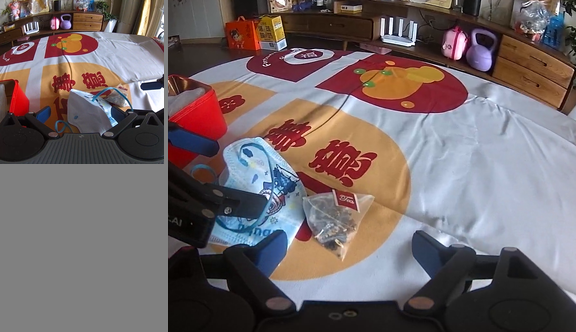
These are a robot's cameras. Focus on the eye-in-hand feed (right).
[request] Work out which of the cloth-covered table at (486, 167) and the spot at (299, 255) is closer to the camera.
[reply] spot at (299, 255)
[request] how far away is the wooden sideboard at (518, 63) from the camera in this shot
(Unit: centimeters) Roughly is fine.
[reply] 117
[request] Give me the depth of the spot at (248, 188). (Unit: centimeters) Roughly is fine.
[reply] 17
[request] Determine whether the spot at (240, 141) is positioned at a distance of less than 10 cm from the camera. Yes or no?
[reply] No
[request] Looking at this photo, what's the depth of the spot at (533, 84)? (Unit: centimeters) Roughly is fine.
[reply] 120
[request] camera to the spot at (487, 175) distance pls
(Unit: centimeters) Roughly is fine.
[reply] 25
